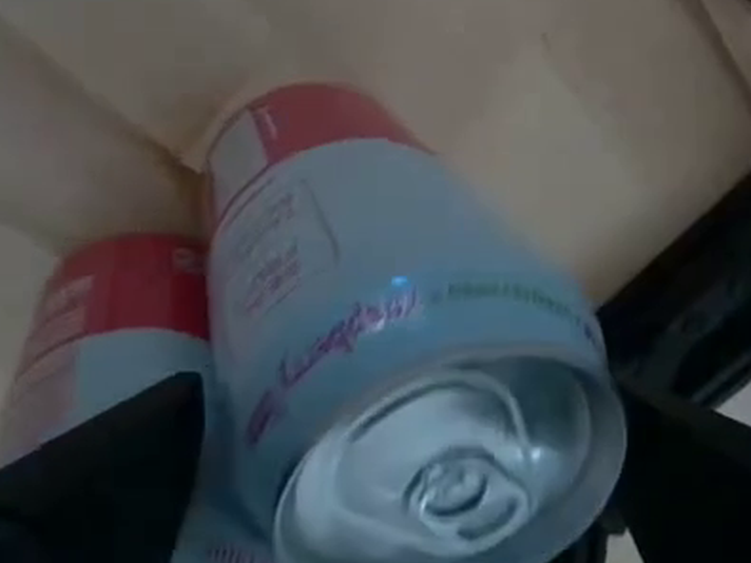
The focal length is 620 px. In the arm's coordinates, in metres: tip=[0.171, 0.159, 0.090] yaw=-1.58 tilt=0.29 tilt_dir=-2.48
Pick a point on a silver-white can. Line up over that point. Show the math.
Silver-white can: pixel (383, 398)
Going straight down, the gripper lands at: (393, 393)
Offset right in the image: about -0.008 m
Offset up in the image: about 0.020 m
Image right, in the arm's axes = (cos(yaw), sin(yaw)) = (cos(-1.58), sin(-1.58)) = (-0.009, -1.000)
Image up, in the arm's axes = (-sin(yaw), cos(yaw)) = (1.000, -0.009)
Move = offset right * image right + offset up * image up = -0.008 * (-0.009, -1.000) + 0.020 * (1.000, -0.009) = (0.020, 0.008) m
Target = tip + move = (0.171, 0.159) + (0.020, 0.008) = (0.191, 0.167) m
Length of the move = sqrt(0.020^2 + 0.008^2) = 0.022 m
Lined up to begin with (within 0.02 m)? 0.022 >= 0.02, so no
